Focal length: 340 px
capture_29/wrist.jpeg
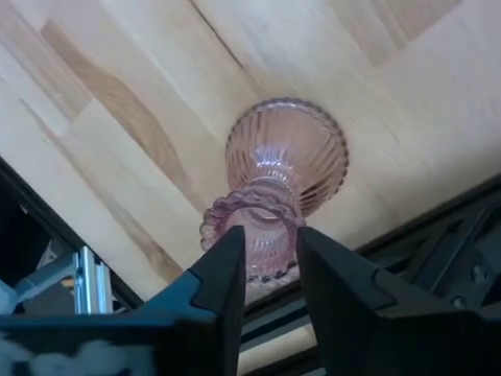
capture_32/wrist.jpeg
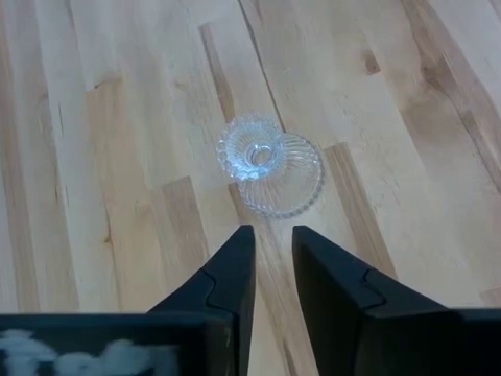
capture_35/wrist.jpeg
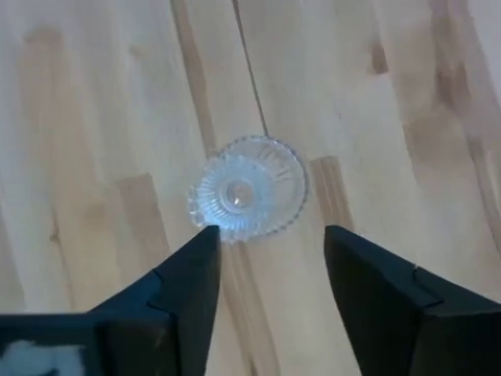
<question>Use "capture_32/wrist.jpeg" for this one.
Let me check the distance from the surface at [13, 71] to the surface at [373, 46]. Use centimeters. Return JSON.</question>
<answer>{"result_cm": 37.9}</answer>
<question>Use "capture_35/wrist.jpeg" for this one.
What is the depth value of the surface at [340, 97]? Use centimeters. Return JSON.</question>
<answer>{"result_cm": 22.3}</answer>
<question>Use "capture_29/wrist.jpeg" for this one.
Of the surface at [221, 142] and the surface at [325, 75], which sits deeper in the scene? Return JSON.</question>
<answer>{"result": "surface at [221, 142]"}</answer>
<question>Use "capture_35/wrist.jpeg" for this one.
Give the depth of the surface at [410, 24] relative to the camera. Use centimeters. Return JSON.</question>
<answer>{"result_cm": 21.3}</answer>
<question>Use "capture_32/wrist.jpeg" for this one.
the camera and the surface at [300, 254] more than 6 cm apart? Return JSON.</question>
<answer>{"result": true}</answer>
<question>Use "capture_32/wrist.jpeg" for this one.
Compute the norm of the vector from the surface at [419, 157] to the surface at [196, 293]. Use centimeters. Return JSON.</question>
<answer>{"result_cm": 22.8}</answer>
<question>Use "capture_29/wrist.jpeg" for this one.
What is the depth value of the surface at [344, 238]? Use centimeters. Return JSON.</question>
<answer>{"result_cm": 20.3}</answer>
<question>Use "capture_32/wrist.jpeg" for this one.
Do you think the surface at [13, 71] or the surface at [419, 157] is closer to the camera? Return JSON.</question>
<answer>{"result": "surface at [419, 157]"}</answer>
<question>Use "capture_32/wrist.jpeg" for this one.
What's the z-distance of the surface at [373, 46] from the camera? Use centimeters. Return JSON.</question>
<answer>{"result_cm": 26.8}</answer>
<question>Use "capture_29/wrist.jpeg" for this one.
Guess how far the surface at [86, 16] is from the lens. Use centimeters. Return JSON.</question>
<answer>{"result_cm": 18.2}</answer>
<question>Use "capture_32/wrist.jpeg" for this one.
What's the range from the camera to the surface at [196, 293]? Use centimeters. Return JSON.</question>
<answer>{"result_cm": 6.4}</answer>
